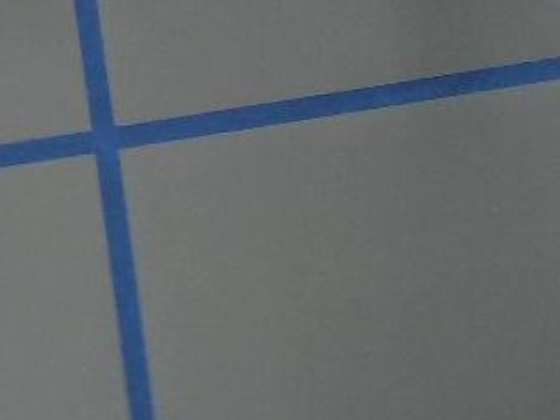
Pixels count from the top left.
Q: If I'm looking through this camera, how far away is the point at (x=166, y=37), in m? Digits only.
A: 0.354
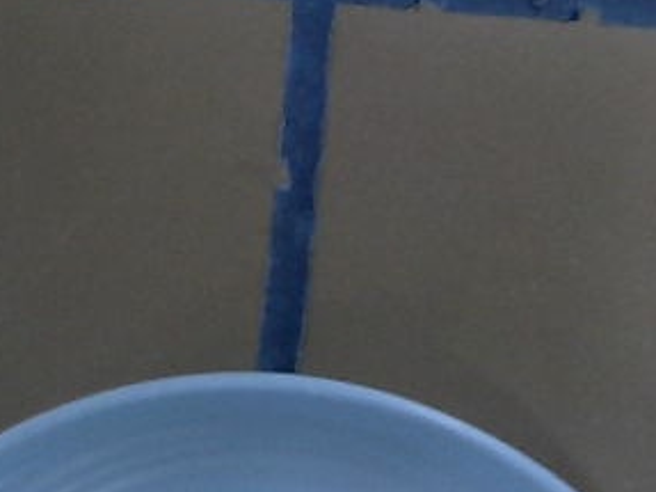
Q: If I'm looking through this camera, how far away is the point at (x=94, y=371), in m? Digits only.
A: 0.233
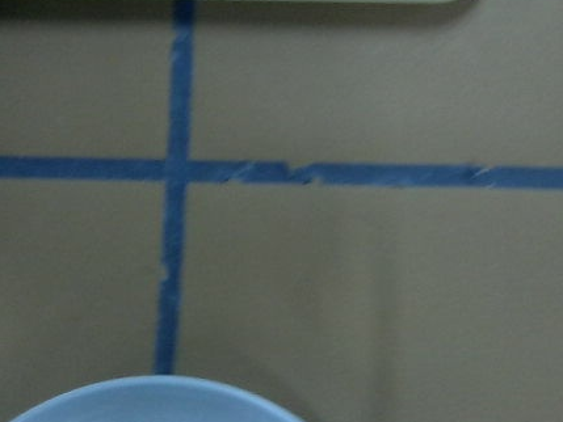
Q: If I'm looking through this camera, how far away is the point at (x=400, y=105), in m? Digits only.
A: 0.283
